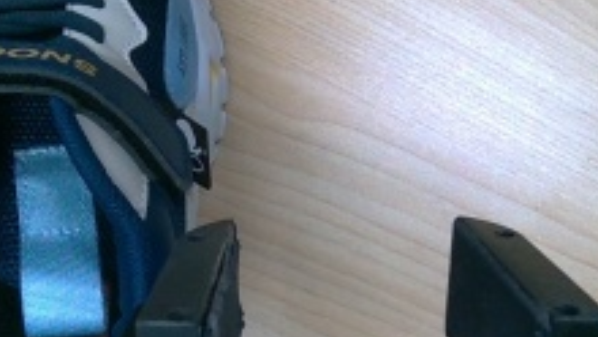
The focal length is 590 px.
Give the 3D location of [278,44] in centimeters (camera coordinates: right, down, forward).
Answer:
(-0.8, -4.8, 23.7)

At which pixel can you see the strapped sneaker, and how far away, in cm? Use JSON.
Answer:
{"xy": [20, 169], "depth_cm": 16.6}

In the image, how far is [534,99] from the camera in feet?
0.770

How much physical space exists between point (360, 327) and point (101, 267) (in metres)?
0.099

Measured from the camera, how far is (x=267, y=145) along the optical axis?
0.750 feet

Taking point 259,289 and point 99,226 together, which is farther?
point 259,289

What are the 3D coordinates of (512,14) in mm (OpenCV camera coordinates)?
(85, -61, 242)

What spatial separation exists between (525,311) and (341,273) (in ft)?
0.474

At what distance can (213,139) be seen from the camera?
8.52 inches

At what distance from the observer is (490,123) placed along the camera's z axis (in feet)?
0.762

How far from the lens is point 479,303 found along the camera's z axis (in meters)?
0.092

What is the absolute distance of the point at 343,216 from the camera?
0.733ft

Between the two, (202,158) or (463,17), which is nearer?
(202,158)

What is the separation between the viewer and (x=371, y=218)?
0.732 feet

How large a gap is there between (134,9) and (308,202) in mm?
91

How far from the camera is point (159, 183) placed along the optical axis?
0.149 meters

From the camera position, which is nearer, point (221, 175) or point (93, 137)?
point (93, 137)
